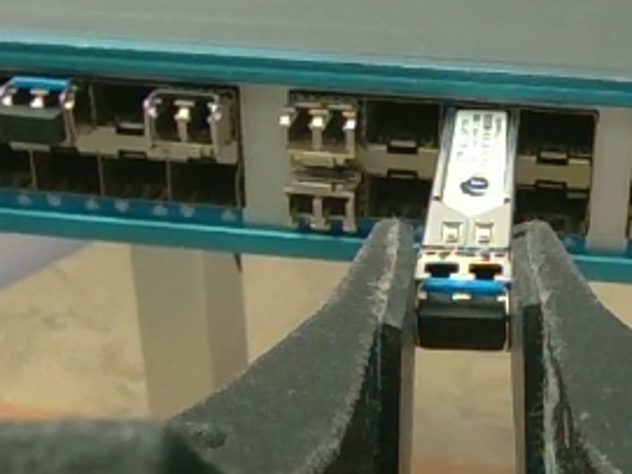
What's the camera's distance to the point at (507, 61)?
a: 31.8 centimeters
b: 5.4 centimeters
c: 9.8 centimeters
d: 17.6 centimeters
d: 17.6 centimeters

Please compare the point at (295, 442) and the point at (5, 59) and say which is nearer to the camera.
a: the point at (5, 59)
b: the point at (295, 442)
b: the point at (295, 442)

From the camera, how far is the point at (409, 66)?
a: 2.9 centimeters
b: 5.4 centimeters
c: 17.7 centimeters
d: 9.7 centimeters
c: 17.7 centimeters

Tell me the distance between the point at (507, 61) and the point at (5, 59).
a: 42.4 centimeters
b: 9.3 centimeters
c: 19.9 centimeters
b: 9.3 centimeters

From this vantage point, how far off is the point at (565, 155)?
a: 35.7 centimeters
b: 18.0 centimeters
b: 18.0 centimeters

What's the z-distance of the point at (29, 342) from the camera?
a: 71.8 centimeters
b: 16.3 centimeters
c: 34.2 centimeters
a: 71.8 centimeters

